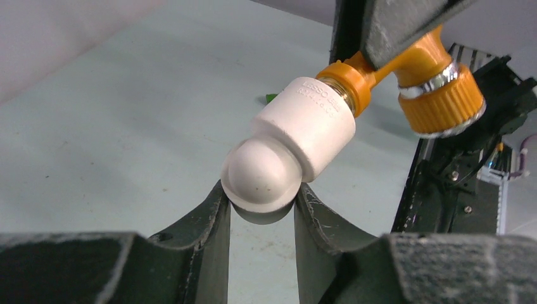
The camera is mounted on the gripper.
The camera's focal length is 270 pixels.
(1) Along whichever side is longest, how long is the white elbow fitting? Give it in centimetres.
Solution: About 6.1 centimetres, I think.
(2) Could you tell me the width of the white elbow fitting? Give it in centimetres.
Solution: The white elbow fitting: about 3.4 centimetres.
